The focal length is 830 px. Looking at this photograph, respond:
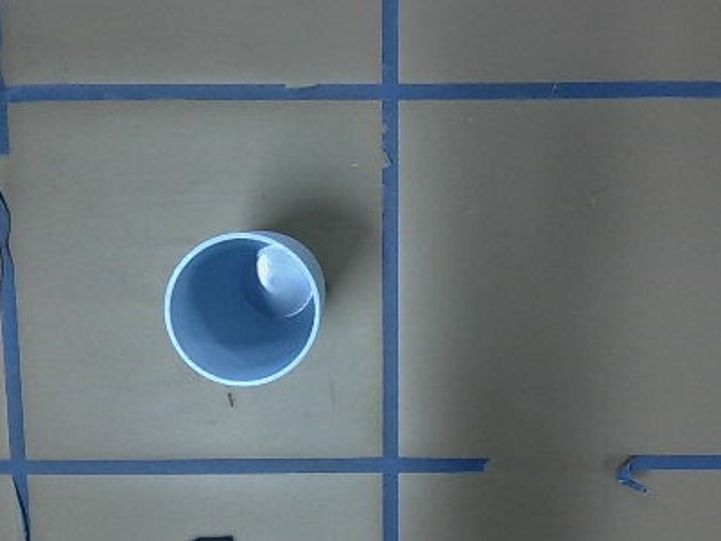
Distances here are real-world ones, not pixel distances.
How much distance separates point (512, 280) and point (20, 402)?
322mm

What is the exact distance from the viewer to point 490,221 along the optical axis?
0.513 meters

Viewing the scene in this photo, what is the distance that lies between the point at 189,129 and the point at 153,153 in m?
0.027

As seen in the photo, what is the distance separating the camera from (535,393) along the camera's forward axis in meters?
0.526

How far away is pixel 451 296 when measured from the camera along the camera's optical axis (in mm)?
521

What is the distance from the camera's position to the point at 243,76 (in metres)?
0.512

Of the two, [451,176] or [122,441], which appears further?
[122,441]

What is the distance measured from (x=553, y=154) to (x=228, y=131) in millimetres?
200

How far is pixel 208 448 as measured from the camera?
545 mm

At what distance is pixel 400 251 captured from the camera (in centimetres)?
52.0

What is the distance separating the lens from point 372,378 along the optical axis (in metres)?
0.532

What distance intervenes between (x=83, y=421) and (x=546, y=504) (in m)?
0.302

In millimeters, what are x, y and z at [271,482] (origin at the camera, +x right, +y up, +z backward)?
(-57, -137, -545)

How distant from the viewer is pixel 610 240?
1.671ft

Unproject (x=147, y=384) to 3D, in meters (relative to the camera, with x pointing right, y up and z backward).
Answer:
(-0.135, -0.072, -0.542)

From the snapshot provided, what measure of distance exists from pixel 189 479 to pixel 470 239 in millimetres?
239

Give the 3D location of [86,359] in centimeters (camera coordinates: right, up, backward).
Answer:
(-17.3, -5.6, -54.2)

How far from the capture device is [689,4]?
488mm

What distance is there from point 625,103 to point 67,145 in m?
0.343

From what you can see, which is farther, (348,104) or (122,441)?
(122,441)
